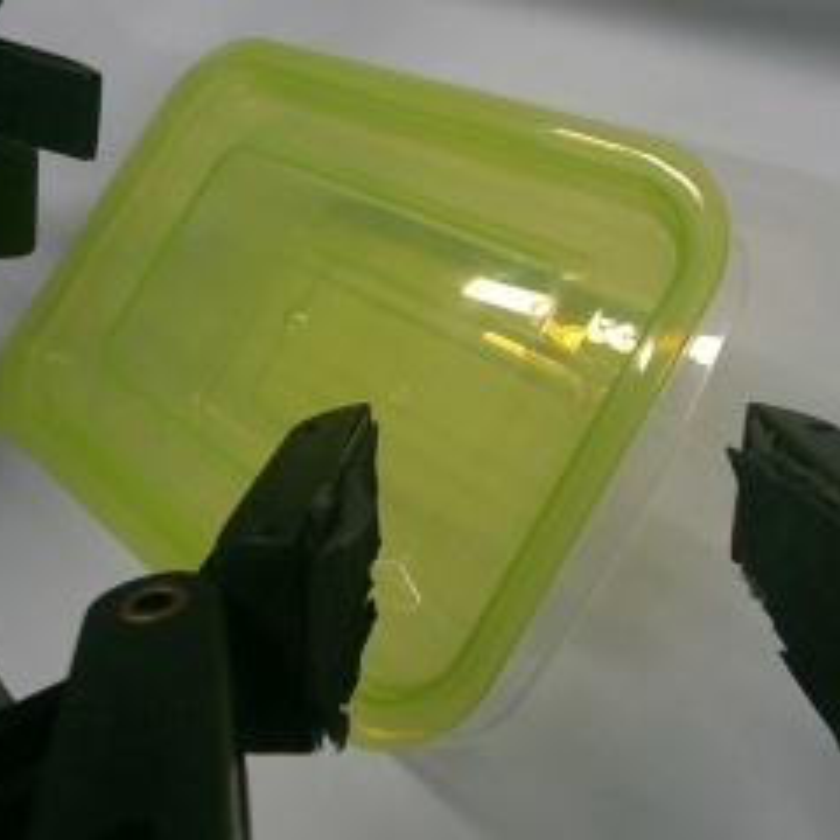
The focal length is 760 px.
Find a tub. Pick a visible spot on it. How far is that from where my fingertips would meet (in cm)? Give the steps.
Where the fingertips would meet: at (552, 463), depth: about 11.2 cm
Tub: at (400, 330), depth: about 19.0 cm
Forward = object depth - fingertip depth = 19.0 - 11.2 = 7.8 cm
Right of the fingertips: about -3.2 cm
Down from the fingertips: about -2.9 cm
Total distance = sqrt(forward^2 + right^2 + down^2) = sqrt(7.8^2 + (-3.2)^2 + (-2.9)^2) = 8.9 cm
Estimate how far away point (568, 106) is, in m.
0.199
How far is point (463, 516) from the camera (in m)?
0.174
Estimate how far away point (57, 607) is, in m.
0.220
